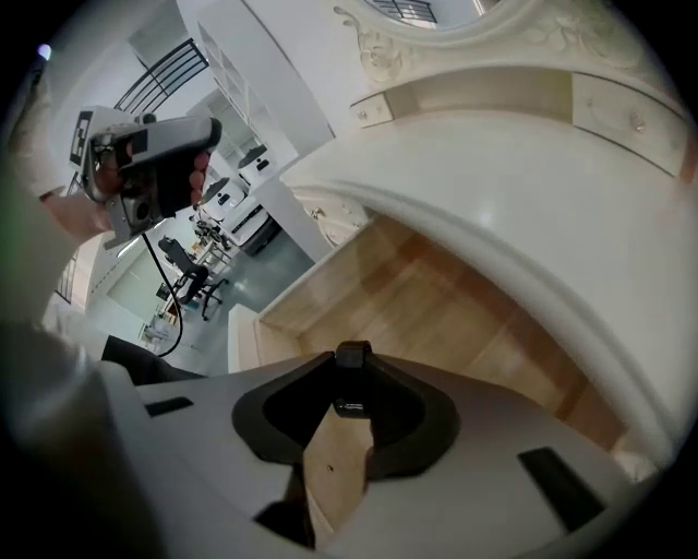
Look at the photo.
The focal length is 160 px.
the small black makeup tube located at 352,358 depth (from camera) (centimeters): 9.8
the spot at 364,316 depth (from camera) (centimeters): 21.7
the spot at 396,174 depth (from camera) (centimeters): 13.5
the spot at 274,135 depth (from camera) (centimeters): 102.3
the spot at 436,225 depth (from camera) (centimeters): 8.7
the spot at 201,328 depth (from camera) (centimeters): 204.0
